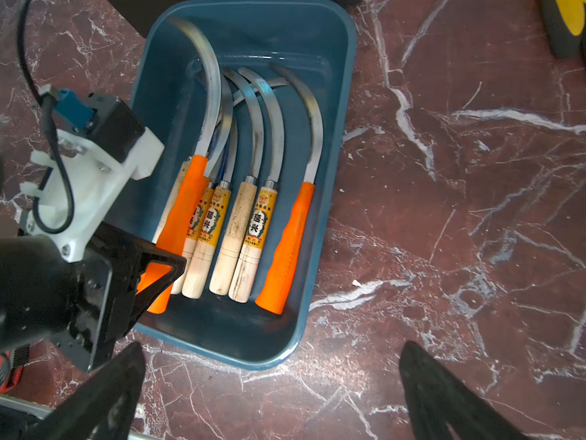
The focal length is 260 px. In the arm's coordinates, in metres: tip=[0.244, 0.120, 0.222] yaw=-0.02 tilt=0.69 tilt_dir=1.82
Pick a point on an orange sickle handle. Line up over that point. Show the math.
Orange sickle handle: at (280, 276)
Spot straight below the gripper: (305, 302)
Offset right in the image: about -0.033 m
Offset up in the image: about 0.019 m
Image right, in the arm's axes = (cos(yaw), sin(yaw)) = (cos(-0.02), sin(-0.02)) = (1.000, -0.020)
Image up, in the arm's axes = (-sin(yaw), cos(yaw)) = (0.020, 1.000)
Move = offset right * image right + offset up * image up = -0.033 * (1.000, -0.020) + 0.019 * (0.020, 1.000) = (-0.033, 0.020) m
Target = tip + move = (0.244, 0.120) + (-0.033, 0.020) = (0.211, 0.140) m
Distance to move = sqrt((-0.033)^2 + 0.020^2) = 0.039 m
Lined up already (within 0.02 m)? 0.039 >= 0.02, so no
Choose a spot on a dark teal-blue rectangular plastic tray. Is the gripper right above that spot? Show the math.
Dark teal-blue rectangular plastic tray: at (295, 32)
Spot straight below the gripper: (305, 302)
Offset right in the image: about -0.009 m
Offset up in the image: about 0.284 m
Image right, in the arm's axes = (cos(yaw), sin(yaw)) = (cos(-0.02), sin(-0.02)) = (1.000, -0.020)
Image up, in the arm's axes = (-sin(yaw), cos(yaw)) = (0.020, 1.000)
Move = offset right * image right + offset up * image up = -0.009 * (1.000, -0.020) + 0.284 * (0.020, 1.000) = (-0.003, 0.284) m
Target = tip + move = (0.244, 0.120) + (-0.003, 0.284) = (0.241, 0.404) m
Distance to move = sqrt((-0.003)^2 + 0.284^2) = 0.284 m
Lined up (within 0.02 m)? 0.284 >= 0.02, so no
